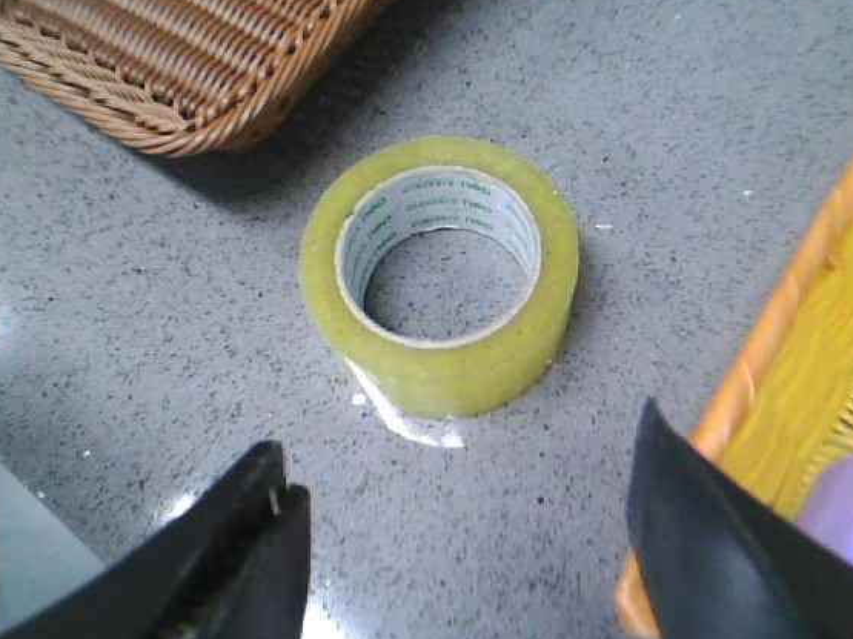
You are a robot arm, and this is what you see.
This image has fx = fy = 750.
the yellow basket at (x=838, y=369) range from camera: 29.1 cm.
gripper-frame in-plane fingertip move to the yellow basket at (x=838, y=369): 14.5 cm to the right; 6.2 cm down.
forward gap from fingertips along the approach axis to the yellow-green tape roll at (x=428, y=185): 22.1 cm.
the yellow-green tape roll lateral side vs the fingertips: Left.
